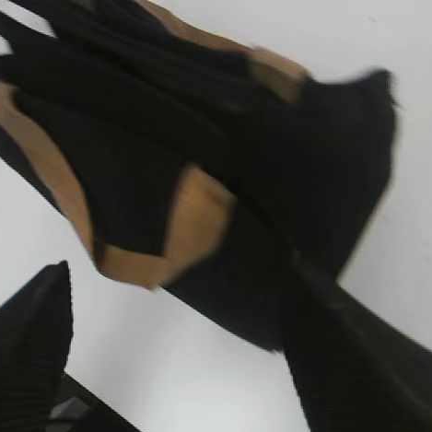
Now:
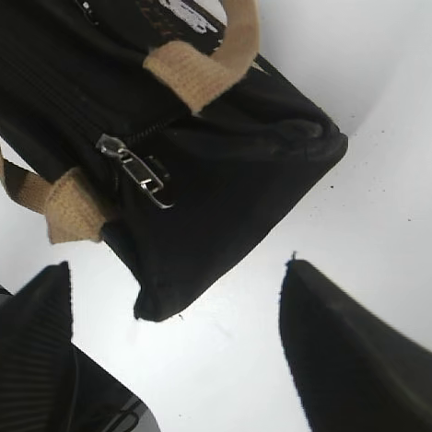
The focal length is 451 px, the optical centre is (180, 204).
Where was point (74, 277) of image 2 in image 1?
[155, 363]
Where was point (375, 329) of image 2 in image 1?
on the gripper
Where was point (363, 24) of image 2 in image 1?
[405, 100]
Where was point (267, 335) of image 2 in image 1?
hidden
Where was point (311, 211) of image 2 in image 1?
[395, 263]
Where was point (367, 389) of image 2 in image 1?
on the gripper
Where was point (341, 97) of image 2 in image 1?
[399, 159]
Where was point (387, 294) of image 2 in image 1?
out of view
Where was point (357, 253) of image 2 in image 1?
out of view
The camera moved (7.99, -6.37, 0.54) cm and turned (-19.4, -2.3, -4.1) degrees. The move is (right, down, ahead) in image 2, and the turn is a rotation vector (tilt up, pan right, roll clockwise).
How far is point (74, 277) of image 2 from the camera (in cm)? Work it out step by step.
Same point in image 1: (155, 363)
Lens distortion: small
With the camera's turn undone = (155, 363) rotated by (19.4, 2.3, 4.1) degrees = (169, 203)
Disparity in x = 169 - 74 = 95 px
Pixels from centre = 169 - 180 = -11 px
Depth = (focal length * move right - pixels from centre * move ahead) / disparity = (451 * 7.99 - (-11) * 0.54) / 95 = (3603.49 - (-5.94)) / 95 = 3609.43 / 95 = 38.0 cm
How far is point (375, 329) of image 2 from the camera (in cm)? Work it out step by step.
Same point in image 1: it moves with the camera, so can't triangulate
Depth ≈ 8.5 cm
